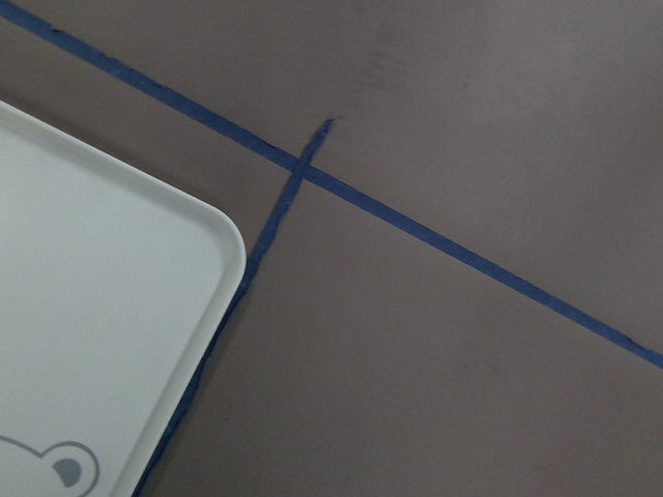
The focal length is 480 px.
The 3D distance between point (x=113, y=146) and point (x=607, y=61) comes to 0.366 m.
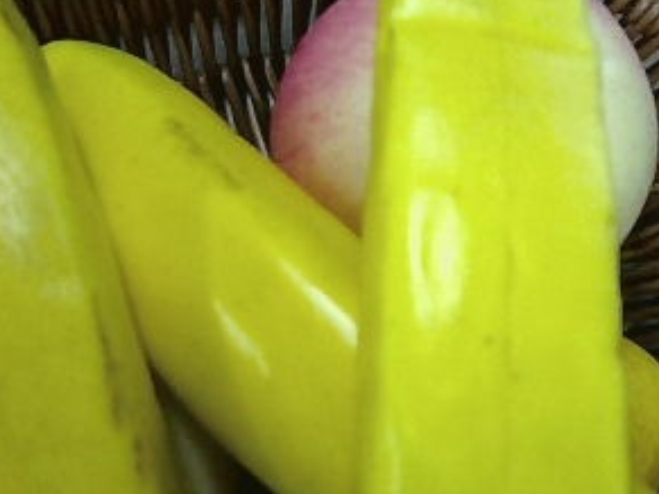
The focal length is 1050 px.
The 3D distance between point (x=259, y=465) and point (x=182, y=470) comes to 0.013 m.
